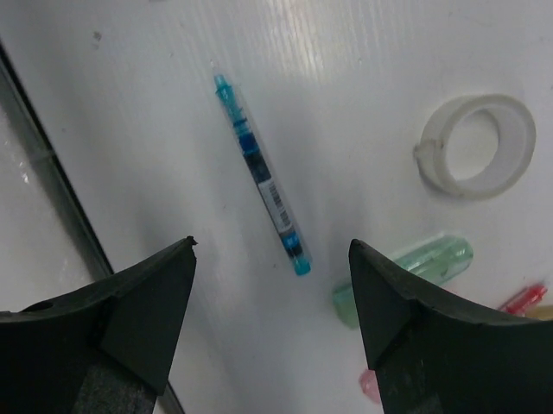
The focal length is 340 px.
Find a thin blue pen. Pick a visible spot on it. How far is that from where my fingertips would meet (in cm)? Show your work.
Where the fingertips would meet: pixel (270, 248), depth ≈ 14.9 cm
Thin blue pen: pixel (252, 154), depth ≈ 17.2 cm
Forward = object depth - fingertip depth = 17.2 - 14.9 = 2.3 cm
Right of the fingertips ≈ -1.0 cm
Down from the fingertips ≈ -4.4 cm
Straight-line distance = √(forward² + right² + down²) = √(2.3² + (-1.0)² + (-4.4)²) = 5.1 cm
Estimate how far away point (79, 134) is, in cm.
17.4
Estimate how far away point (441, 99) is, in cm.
17.1
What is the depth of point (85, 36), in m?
0.160
